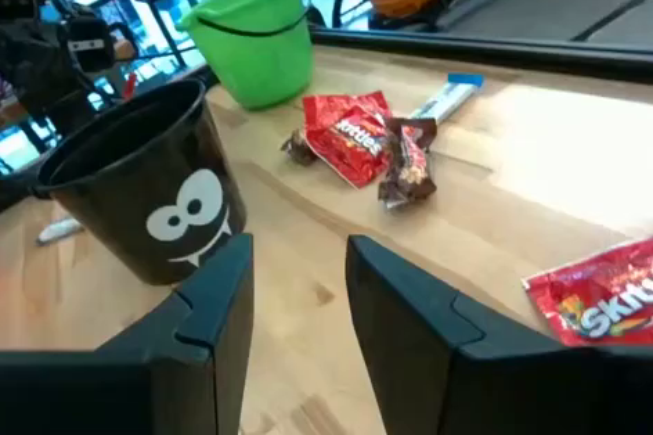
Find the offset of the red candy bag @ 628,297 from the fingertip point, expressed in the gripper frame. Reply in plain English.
Shift 142 millimeters to the right, 56 millimeters down and 64 millimeters forward.
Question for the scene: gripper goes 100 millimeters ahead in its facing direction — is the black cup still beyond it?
yes
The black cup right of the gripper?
no
